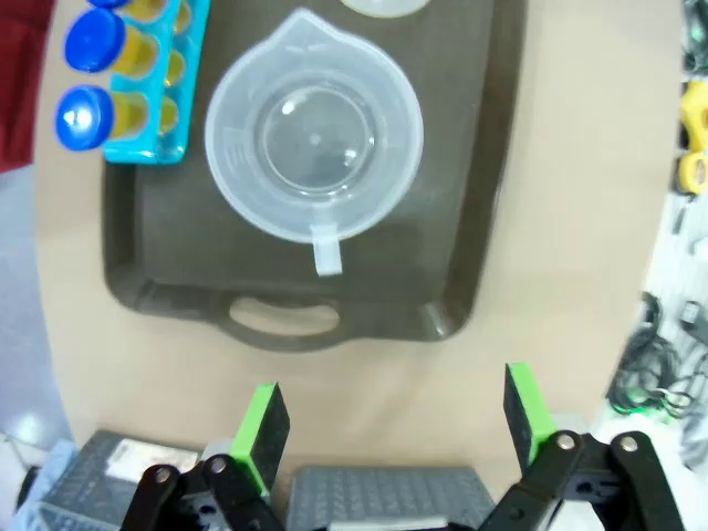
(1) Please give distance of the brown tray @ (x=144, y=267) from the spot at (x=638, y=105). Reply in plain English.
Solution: I'd say 46.0cm.
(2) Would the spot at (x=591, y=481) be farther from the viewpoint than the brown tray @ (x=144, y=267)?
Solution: No
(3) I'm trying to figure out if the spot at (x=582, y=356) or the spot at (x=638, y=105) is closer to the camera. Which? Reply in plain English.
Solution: It looks like the spot at (x=638, y=105) is nearer.
